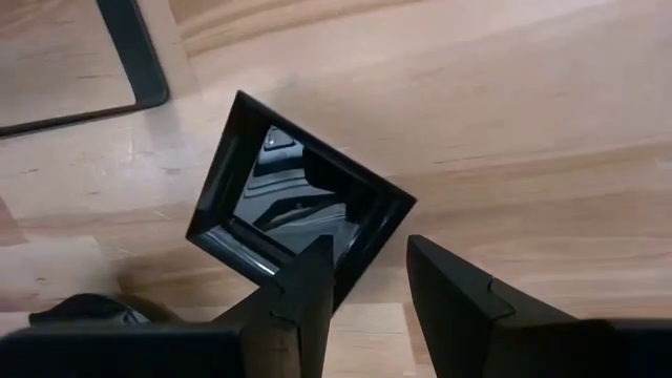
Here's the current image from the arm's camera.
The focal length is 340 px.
**At which pixel can you see the square plate, and how far away, in m?**
(299, 200), 0.126 meters

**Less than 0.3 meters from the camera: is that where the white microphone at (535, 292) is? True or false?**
I can't see the white microphone here.

